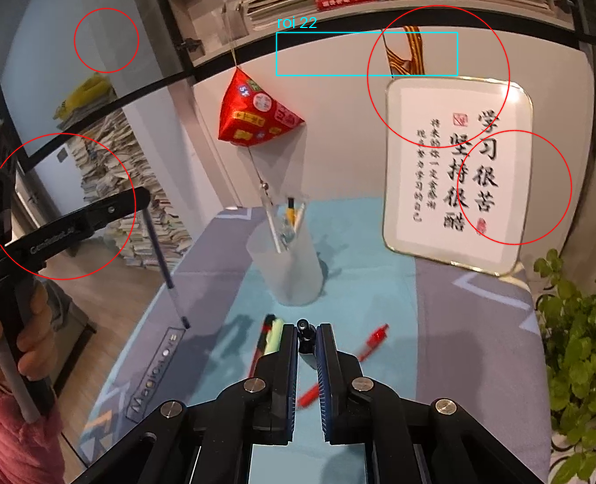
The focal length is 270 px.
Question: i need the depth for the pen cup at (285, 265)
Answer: 29.7 centimeters

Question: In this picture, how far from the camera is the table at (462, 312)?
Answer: 26.1 centimeters

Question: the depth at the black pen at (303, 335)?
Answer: 11.6 centimeters

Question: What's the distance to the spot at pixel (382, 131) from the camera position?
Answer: 58.4 centimeters

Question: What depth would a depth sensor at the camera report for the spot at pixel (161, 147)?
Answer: 73.2 centimeters

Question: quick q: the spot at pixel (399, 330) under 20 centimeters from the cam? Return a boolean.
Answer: false

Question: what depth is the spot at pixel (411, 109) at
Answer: 29.7 centimeters

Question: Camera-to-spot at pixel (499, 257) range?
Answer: 27.0 centimeters

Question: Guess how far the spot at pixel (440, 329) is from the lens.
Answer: 25.7 centimeters

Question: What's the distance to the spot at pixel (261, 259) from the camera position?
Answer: 30.0 centimeters

